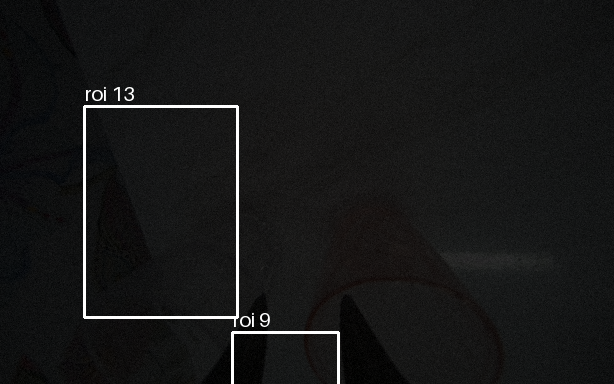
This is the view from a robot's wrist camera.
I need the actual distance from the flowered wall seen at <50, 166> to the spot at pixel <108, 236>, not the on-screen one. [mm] about 79 millimetres
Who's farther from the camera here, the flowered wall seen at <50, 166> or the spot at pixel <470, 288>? the flowered wall seen at <50, 166>
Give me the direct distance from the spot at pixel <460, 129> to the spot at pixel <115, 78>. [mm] about 234 millimetres
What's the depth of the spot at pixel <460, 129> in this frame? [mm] about 126 millimetres
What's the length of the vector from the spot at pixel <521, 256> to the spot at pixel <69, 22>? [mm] about 341 millimetres
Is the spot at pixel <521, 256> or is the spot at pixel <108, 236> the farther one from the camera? the spot at pixel <108, 236>
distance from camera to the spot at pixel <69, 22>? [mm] about 150 millimetres
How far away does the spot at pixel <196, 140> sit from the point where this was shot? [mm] about 160 millimetres
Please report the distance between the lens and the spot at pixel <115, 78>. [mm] about 156 millimetres
